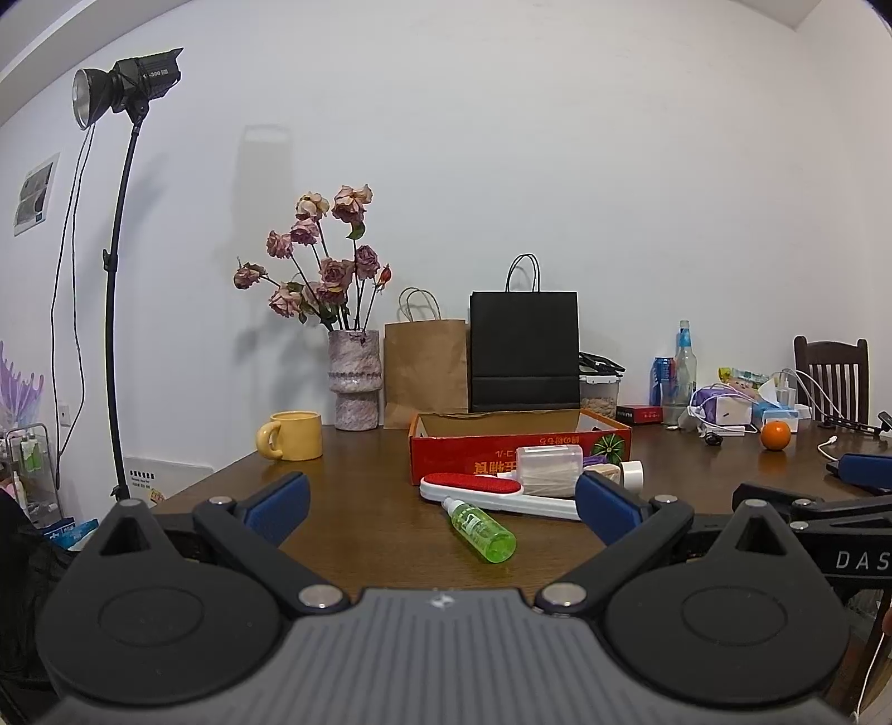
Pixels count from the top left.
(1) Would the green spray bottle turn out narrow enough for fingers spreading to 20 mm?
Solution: nope
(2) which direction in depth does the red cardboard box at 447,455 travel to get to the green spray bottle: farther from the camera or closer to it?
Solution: closer
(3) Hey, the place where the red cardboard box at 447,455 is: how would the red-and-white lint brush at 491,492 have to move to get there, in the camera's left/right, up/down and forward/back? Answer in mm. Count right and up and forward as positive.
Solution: (-50, +24, +97)
